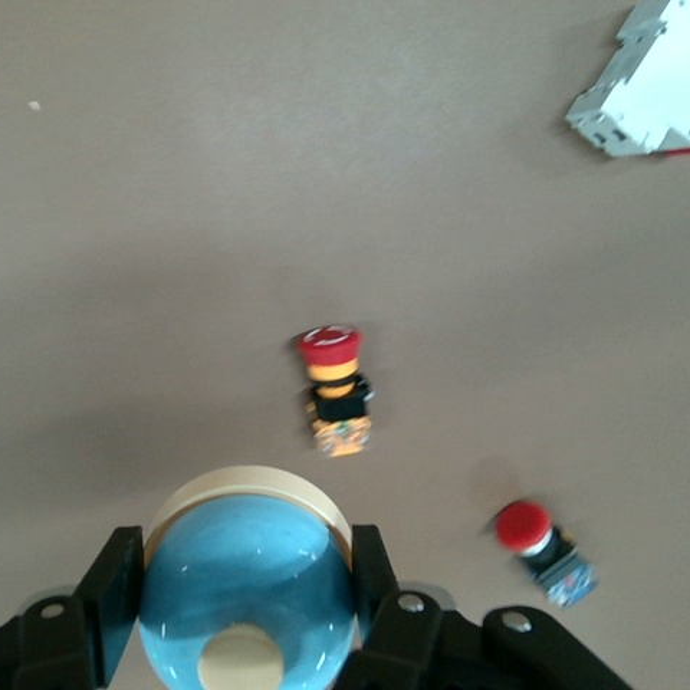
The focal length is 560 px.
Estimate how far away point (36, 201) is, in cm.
32.1
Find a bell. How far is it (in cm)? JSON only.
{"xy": [250, 577], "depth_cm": 12.2}
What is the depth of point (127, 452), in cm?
36.5
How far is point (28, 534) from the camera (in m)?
0.374
